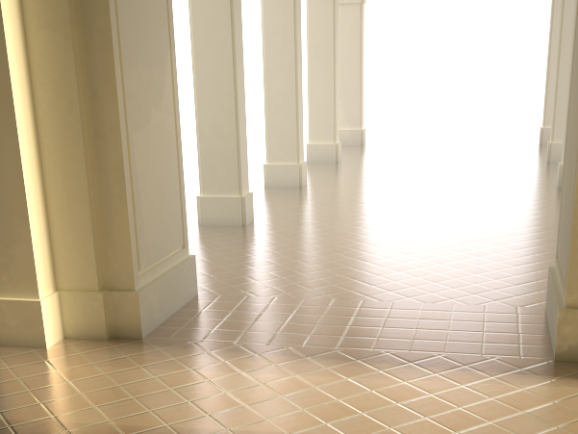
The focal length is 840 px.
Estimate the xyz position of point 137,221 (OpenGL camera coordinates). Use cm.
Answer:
(-132, -5, -744)

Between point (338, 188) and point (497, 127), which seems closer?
point (338, 188)

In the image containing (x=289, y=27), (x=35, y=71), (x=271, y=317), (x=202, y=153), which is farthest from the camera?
(x=289, y=27)

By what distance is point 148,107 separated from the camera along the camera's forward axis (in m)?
7.72

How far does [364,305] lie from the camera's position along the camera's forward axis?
826cm

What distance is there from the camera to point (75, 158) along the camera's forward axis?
7175 mm

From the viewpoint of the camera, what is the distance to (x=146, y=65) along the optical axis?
7.69 metres

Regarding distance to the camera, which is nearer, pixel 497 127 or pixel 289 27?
pixel 289 27

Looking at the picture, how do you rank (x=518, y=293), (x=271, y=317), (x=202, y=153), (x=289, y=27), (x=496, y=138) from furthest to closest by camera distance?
(x=496, y=138), (x=289, y=27), (x=202, y=153), (x=518, y=293), (x=271, y=317)

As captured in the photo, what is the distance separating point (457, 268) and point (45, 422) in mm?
5473

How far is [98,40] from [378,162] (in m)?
13.2

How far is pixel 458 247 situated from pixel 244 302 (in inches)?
136

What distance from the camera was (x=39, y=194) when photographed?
7.22 m

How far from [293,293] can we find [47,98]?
3.13 m

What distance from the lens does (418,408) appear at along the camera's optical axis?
225 inches

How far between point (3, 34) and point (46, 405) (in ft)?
9.48

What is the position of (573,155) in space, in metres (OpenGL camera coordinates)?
(2.23, 0.47, -6.78)

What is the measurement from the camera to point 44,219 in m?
7.29

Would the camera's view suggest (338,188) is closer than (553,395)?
No

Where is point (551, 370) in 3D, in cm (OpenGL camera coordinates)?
(201, -117, -636)

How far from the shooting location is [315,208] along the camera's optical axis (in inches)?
546

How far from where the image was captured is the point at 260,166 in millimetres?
19474

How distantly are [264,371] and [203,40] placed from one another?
6821mm
